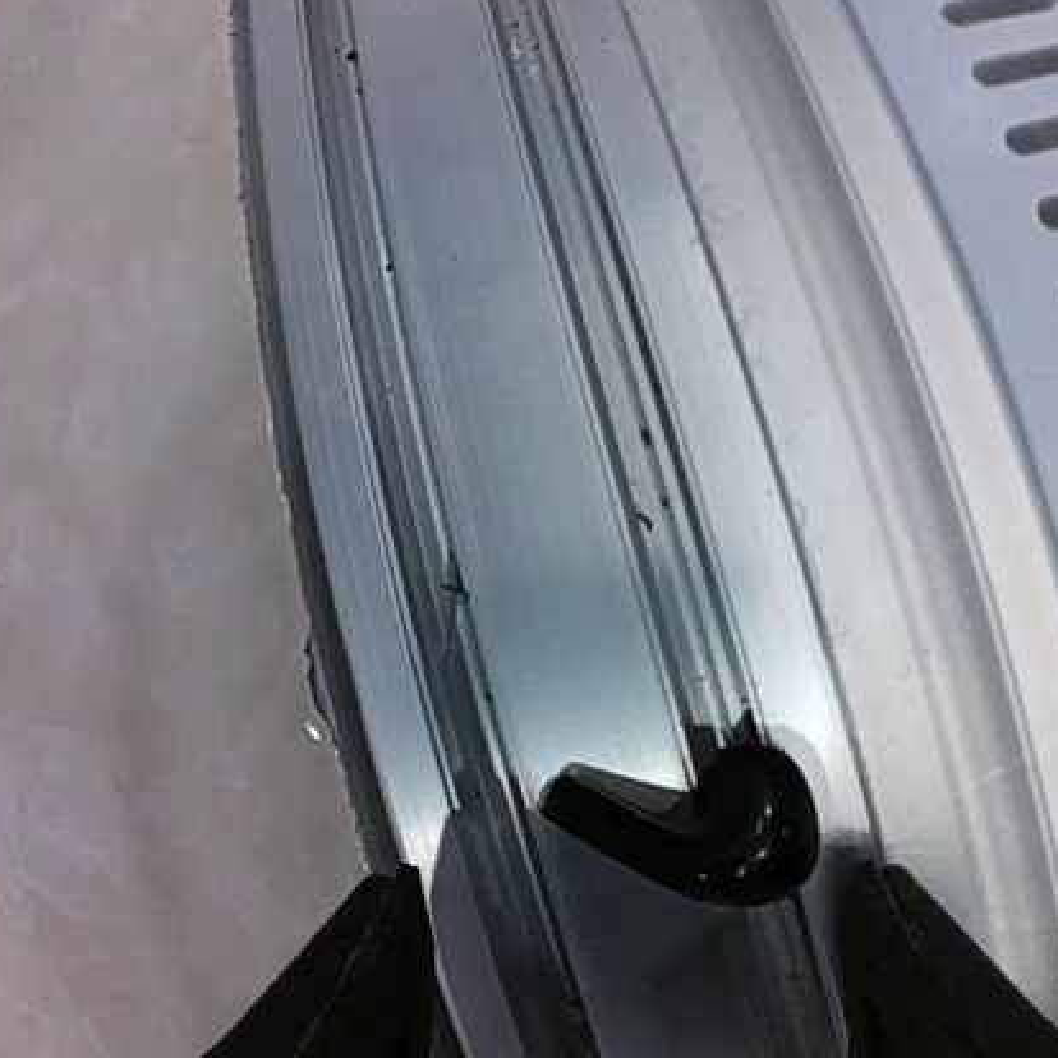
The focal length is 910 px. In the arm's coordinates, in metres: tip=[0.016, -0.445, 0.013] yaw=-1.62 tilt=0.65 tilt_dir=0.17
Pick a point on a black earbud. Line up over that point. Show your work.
Black earbud: at (732, 842)
Where the gripper would land: (643, 896)
Error right in the image: about 0.011 m
Error up in the image: about 0.009 m
Image right, in the arm's axes = (cos(yaw), sin(yaw)) = (cos(-1.62), sin(-1.62)) = (-0.049, -0.999)
Image up, in the arm's axes = (-sin(yaw), cos(yaw)) = (0.999, -0.049)
Move = error right * image right + error up * image up = 0.011 * (-0.049, -0.999) + 0.009 * (0.999, -0.049) = (0.008, -0.011) m
New position = tip + move = (0.016, -0.445) + (0.008, -0.011) = (0.024, -0.456) m
Length of the move = sqrt(0.008^2 + (-0.011)^2) = 0.014 m
Lined up to begin with (within 0.02 m)? 0.014 < 0.02, so yes
